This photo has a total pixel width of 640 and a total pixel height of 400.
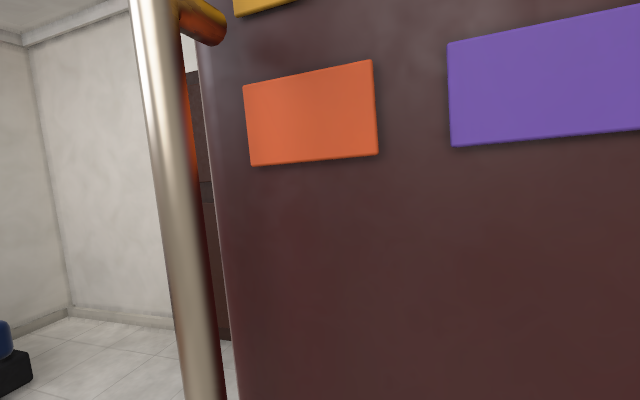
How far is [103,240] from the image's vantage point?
298.9 centimetres

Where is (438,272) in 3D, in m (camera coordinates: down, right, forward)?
(0.044, 0.071, 0.189)

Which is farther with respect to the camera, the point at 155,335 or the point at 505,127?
the point at 155,335

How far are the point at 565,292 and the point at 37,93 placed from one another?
421.7 cm

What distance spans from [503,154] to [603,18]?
0.071 meters

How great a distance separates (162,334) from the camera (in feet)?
8.699

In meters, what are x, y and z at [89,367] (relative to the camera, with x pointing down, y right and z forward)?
(1.209, -1.664, 2.261)

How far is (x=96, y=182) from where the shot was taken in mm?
2919

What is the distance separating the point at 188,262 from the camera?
0.521 ft

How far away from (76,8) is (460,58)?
3529mm

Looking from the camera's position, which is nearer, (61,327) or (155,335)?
(155,335)

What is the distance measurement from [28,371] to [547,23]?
3.135m

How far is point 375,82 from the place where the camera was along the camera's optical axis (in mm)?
187

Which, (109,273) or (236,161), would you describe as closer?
(236,161)

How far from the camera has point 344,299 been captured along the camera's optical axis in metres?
0.213

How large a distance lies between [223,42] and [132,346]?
2.979 m

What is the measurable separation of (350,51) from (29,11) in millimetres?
3678

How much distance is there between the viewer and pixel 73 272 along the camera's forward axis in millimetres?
3212

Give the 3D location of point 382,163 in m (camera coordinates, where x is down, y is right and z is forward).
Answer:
(-0.022, 0.038, 0.192)

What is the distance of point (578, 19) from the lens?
14.7cm

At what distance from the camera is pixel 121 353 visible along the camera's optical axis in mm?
2410

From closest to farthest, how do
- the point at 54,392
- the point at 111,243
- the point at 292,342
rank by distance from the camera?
the point at 292,342 → the point at 54,392 → the point at 111,243

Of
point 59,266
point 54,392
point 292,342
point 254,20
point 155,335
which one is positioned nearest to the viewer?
point 254,20
